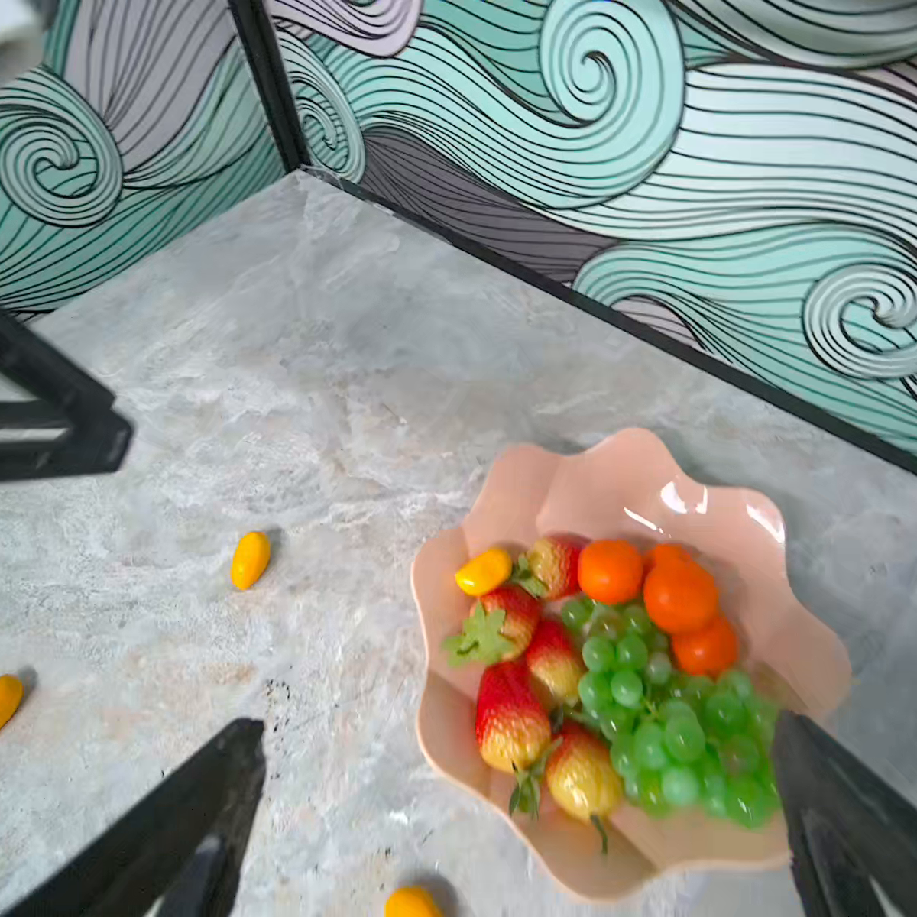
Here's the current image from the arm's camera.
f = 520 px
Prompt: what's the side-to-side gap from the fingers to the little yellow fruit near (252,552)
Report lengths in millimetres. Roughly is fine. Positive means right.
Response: -188

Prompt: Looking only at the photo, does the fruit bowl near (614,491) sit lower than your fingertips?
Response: no

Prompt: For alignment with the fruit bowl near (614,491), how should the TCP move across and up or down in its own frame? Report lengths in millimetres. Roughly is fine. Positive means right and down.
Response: [78, 110]

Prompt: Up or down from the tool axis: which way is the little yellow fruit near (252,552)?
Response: down

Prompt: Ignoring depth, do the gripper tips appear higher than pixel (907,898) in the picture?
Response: yes

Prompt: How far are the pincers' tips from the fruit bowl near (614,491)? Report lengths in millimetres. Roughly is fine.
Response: 307

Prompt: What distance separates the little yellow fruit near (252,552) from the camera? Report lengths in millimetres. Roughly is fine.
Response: 376

